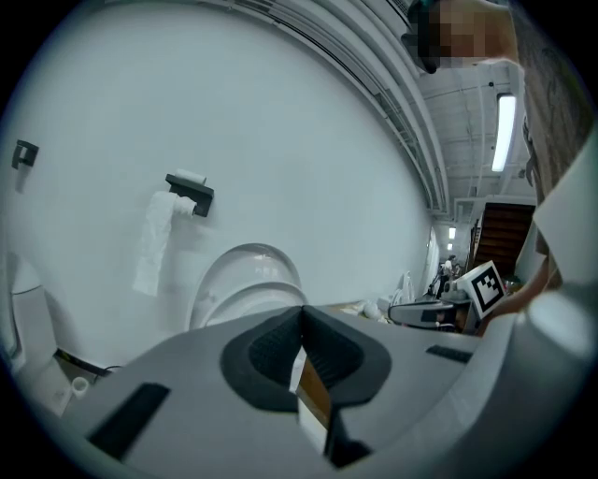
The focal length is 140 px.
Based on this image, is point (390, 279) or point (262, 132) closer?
point (262, 132)

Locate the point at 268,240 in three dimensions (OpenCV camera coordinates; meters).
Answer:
(-0.143, 0.012, 0.646)

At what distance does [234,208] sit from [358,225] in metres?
0.85

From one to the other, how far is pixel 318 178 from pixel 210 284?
734 mm

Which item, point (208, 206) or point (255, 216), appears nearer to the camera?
point (208, 206)

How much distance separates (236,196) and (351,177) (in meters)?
0.80

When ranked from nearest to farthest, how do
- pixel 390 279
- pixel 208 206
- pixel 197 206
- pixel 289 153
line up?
pixel 197 206, pixel 208 206, pixel 289 153, pixel 390 279

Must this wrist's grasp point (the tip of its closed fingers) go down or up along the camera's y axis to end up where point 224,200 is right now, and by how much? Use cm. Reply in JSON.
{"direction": "up", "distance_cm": 20.8}

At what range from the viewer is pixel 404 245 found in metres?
1.64

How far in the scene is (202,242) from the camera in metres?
0.49

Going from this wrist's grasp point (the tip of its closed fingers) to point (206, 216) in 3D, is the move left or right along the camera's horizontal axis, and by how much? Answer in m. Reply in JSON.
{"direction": "left", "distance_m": 0.372}

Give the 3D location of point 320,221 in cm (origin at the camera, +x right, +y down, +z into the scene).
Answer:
(12.5, -9.9, 80.6)

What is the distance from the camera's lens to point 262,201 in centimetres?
61.3

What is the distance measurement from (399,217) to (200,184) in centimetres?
188.1

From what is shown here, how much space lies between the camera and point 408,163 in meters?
1.69

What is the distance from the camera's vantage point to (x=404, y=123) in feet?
3.64

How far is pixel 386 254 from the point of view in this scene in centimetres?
133.1

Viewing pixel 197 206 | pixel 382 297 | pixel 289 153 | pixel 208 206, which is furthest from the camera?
pixel 382 297

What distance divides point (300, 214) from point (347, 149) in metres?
0.65

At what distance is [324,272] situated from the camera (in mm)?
856

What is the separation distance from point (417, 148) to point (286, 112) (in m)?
1.86

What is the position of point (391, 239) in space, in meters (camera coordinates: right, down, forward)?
(0.993, 0.017, 1.371)

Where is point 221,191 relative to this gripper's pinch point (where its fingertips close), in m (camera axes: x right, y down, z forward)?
(-0.323, -0.245, 0.407)

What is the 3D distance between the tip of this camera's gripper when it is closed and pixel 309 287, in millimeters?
734

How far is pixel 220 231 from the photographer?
0.53m

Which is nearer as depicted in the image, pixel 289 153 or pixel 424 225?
pixel 289 153

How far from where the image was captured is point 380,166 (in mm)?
1174
